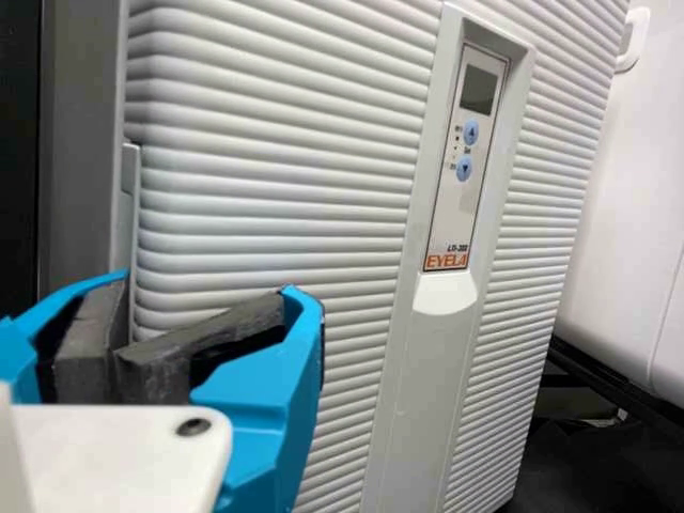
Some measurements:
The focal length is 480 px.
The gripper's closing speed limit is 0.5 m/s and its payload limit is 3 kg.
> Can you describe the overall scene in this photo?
A gripper with padded jaws is held in front of a large upright appliance that has a narrow control panel on its front. Another smooth, pale object stands to the right, and the area below it is dark.
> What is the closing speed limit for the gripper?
0.5 m/s
> How far is the ribbed door at (x=279, y=182) from where the picture was taken in centimeters? Round it. Spell it out.
eighteen centimetres
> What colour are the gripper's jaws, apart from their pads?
The gripper's jaws are bright blue.
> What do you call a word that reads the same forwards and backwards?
A word that reads the same in both directions is called a palindrome.
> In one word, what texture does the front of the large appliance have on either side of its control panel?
Ribbed
